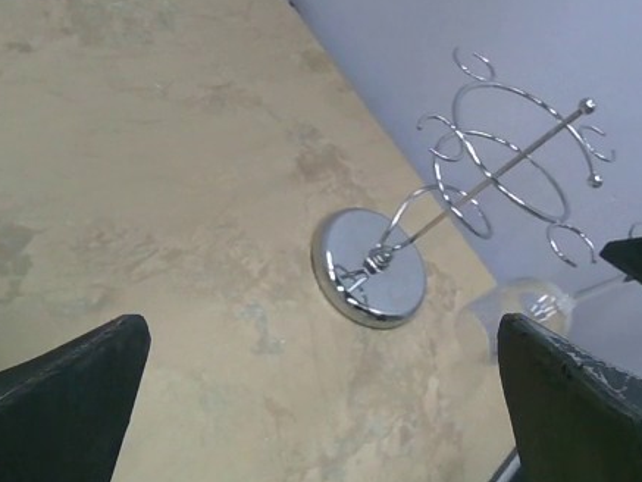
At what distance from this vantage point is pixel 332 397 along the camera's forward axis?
1.830 ft

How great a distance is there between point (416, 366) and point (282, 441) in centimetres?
18.5

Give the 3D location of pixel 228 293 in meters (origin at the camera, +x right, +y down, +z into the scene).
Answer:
(-0.089, 0.050, 0.560)

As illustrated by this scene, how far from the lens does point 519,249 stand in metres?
0.79

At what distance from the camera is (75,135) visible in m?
0.56

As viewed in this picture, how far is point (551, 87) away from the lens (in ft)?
2.27

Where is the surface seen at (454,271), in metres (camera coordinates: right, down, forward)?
(0.174, 0.039, 0.736)

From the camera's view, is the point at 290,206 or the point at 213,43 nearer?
the point at 290,206

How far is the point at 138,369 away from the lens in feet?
0.48

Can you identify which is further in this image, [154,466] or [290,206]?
[290,206]

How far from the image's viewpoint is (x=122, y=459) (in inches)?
17.46

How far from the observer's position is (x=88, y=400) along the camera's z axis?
0.383 ft

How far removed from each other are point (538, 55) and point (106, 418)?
697 mm

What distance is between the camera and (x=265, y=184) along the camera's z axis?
651 mm

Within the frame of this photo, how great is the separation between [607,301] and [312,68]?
0.51 m

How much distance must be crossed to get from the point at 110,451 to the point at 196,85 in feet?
1.97

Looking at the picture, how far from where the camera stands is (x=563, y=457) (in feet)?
0.33

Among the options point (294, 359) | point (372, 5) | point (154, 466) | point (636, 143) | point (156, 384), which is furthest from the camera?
point (372, 5)

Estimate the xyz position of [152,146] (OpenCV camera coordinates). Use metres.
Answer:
(-0.175, -0.099, 0.600)

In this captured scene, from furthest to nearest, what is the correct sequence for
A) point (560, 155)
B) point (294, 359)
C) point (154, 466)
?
point (560, 155), point (294, 359), point (154, 466)

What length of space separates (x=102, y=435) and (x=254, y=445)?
1.309ft

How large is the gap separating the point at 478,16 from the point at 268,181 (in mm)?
349
